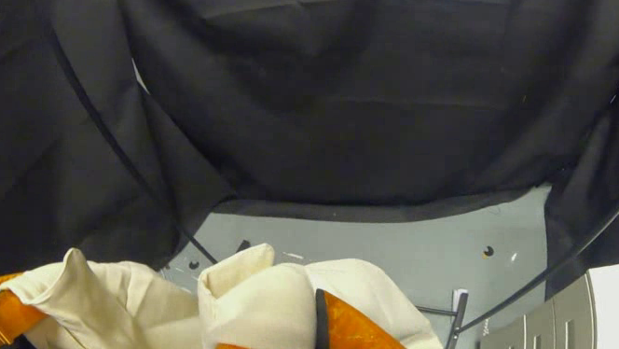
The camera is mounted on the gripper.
Check which of pixel (522, 201) and pixel (466, 18) is farther from the camera.
pixel (522, 201)
Pixel (548, 280) is it farther from camera than pixel (534, 201)? Return a boolean.
false
Camera-to-pixel (457, 152) range? [cm]
94.0
What distance is pixel (435, 232) from the camera at? [cm]
104.7
What depth does the camera see pixel (399, 249) at? [cm]
102.4
